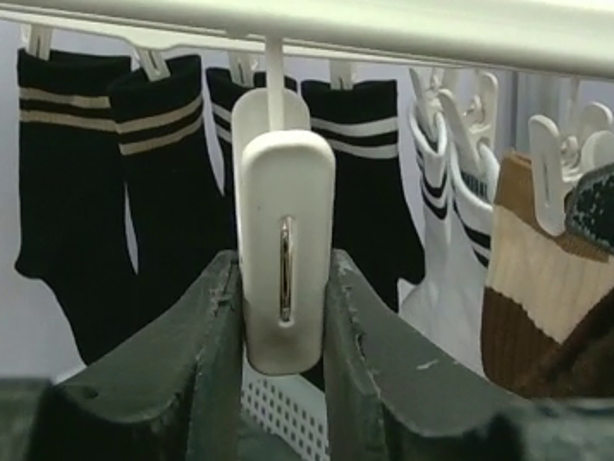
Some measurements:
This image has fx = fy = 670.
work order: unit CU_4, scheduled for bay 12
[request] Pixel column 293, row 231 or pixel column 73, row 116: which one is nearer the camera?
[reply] pixel column 293, row 231
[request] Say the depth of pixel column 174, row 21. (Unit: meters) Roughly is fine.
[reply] 0.10
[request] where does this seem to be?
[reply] at a laundry drying rack
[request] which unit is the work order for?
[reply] CU_4
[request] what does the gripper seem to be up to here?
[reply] squeezing a clip on the hanger
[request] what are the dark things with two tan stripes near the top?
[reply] black socks
